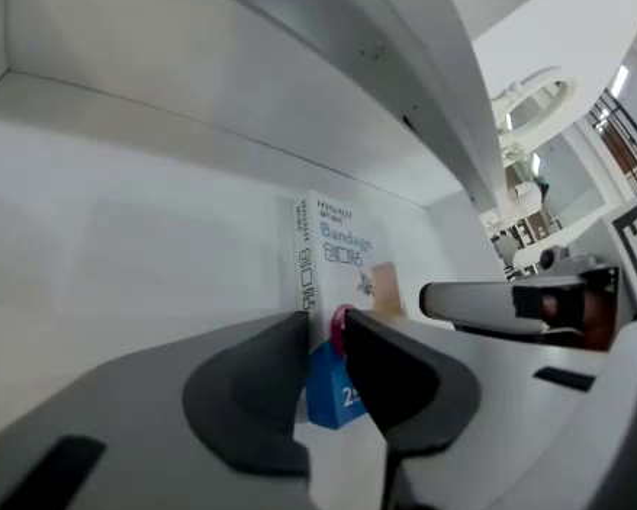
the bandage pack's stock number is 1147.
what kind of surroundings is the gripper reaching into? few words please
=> a plain white shelf or drawer
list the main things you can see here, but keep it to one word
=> box
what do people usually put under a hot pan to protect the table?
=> a trivet or heat mat
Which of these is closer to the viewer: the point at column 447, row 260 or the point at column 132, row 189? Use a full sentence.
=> Of the two, the point at column 447, row 260 and the point at column 132, row 189, the one nearest the camera is the point at column 132, row 189.
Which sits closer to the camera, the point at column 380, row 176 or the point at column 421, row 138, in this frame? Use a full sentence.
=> In the comparison between the point at column 380, row 176 and the point at column 421, row 138, the closer to the camera is the point at column 421, row 138.
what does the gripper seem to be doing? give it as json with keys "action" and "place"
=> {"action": "grasping or placing a small box", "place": "white shelf or drawer"}
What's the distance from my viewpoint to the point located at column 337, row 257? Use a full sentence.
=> Seen from the camera, the point located at column 337, row 257 lies at a depth of 13.4cm.
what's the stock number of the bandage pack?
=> the bandage pack's stock number is 1147.
